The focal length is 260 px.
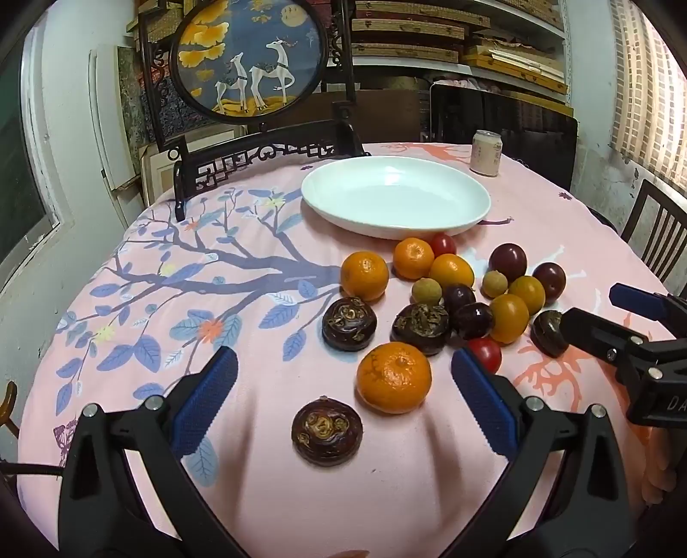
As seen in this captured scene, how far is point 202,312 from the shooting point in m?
0.216

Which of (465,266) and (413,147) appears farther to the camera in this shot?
(413,147)

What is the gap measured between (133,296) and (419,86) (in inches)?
53.66

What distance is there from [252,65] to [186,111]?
108.2cm

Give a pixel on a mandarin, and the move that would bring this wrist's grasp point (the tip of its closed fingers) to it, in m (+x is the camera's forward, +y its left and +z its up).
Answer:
(394, 378), offset (0.003, -0.028, -0.023)

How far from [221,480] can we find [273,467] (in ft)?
0.116

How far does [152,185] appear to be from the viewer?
1082mm

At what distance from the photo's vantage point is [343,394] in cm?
15.7

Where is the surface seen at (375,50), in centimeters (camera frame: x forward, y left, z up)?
(86.3, -14.5, 99.4)

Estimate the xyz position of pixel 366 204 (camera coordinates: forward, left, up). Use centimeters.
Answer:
(35.0, -3.1, 9.2)

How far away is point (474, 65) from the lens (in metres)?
0.864

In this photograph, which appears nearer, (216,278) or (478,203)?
(216,278)

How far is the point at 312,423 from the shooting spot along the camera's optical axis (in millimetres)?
125

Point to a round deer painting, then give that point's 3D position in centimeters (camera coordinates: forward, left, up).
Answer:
(249, 56), at (33.3, 16.9, 38.8)

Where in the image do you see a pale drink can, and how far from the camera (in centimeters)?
[486, 153], 43.0 centimeters

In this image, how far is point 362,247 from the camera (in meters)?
0.278

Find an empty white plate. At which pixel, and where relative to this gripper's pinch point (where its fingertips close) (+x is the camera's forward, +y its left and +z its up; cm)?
(395, 202), offset (21.9, -7.2, 13.1)

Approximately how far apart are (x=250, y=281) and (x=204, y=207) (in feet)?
0.793

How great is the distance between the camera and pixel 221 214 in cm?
36.9

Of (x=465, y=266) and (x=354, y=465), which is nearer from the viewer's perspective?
(x=354, y=465)

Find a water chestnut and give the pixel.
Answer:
[326,434]

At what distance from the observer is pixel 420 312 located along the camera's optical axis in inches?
6.87
